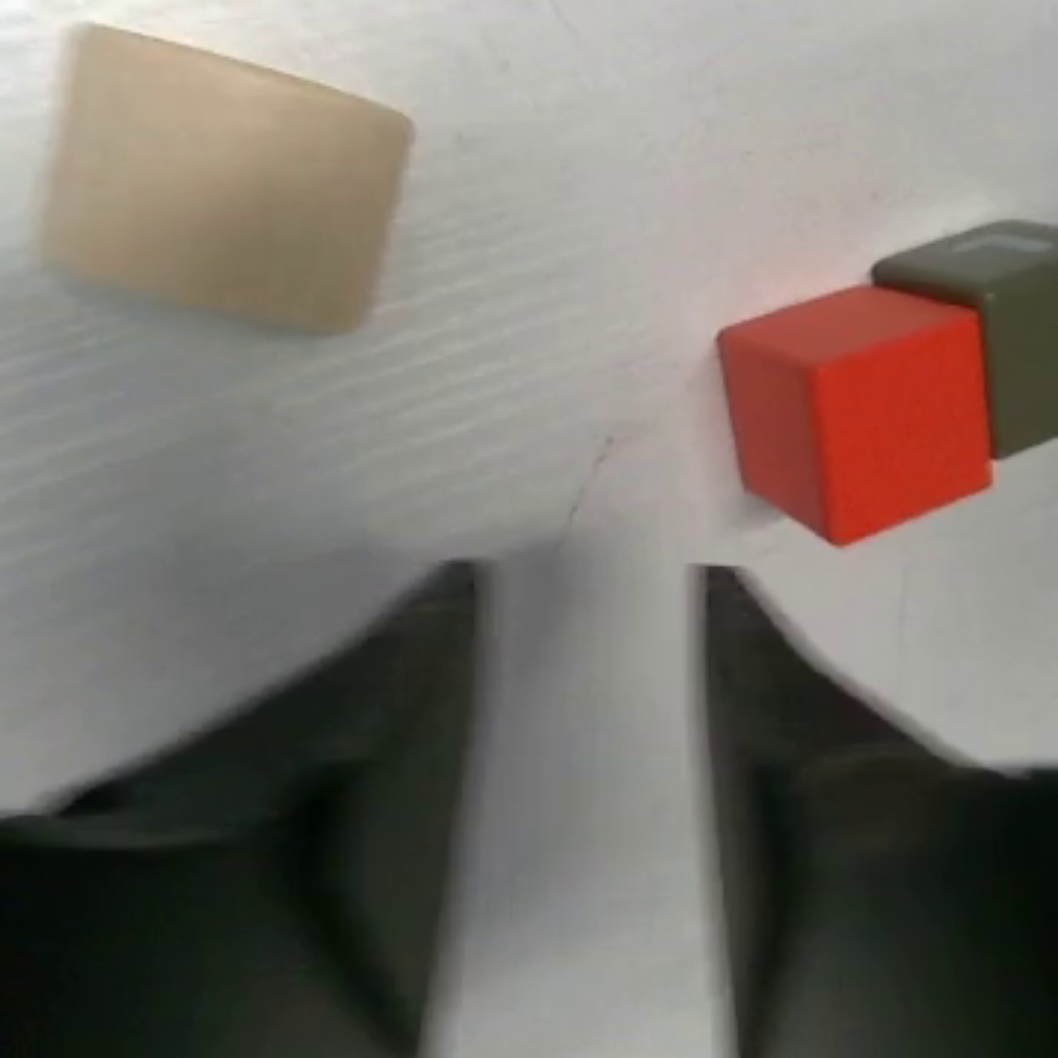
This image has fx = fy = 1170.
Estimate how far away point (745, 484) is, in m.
0.202
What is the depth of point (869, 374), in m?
0.170
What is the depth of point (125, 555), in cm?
16.6
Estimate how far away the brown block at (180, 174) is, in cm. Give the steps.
Actual span: about 4.2 cm
Endpoints: (60, 144), (387, 226)
Span in the image = sqrt((387 - 60)^2 + (226 - 144)^2) = 337 px
Distance = focal length * actual span / span in the image = 1170 * 4.2 / 337 = 14.6 cm
